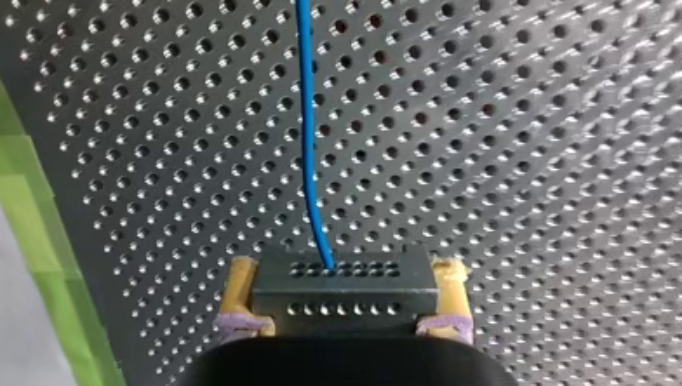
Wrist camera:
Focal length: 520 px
the perforated table located at 533,153 depth (from camera): 12.9 inches.
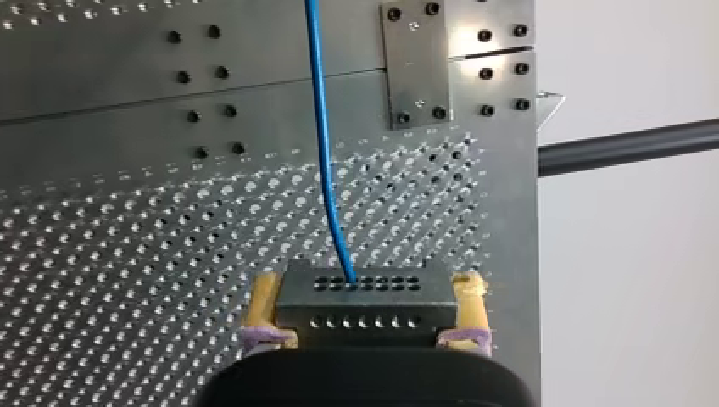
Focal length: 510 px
the point at 463,170 depth (from camera): 17.7 inches.
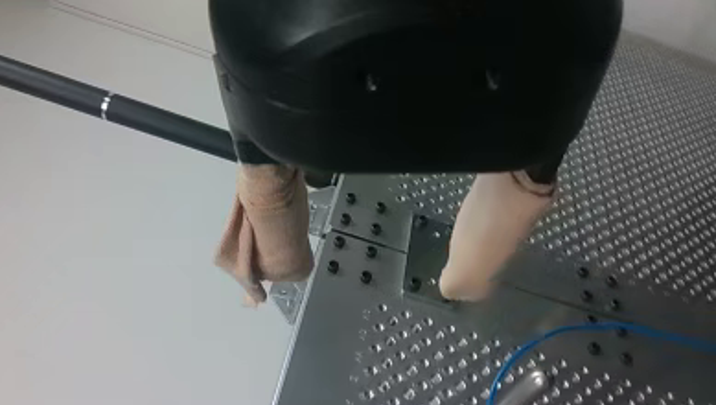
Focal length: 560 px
the post located at 512,402 depth (from camera): 11.0 inches.
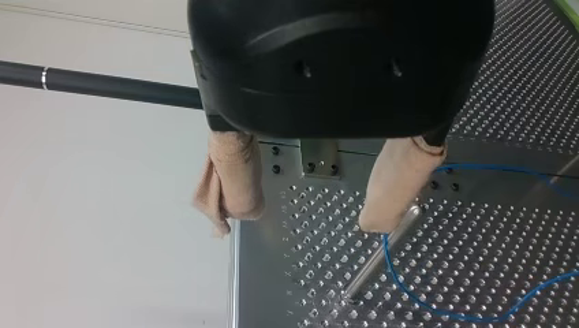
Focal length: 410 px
the metal post located at 378,257 depth (from camera): 14.0 inches.
